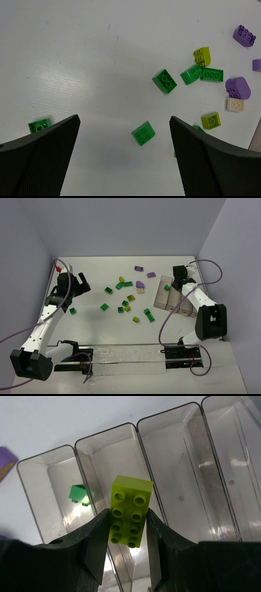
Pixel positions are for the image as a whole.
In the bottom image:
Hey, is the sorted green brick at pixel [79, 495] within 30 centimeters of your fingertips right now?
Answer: yep
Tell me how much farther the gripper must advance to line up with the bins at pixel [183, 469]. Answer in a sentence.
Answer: To be level with the bins at pixel [183, 469], the gripper must still advance 11 centimeters.
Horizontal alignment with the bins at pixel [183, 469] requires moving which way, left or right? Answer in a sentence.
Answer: With the gripper as reference, the bins at pixel [183, 469] sits to the right.
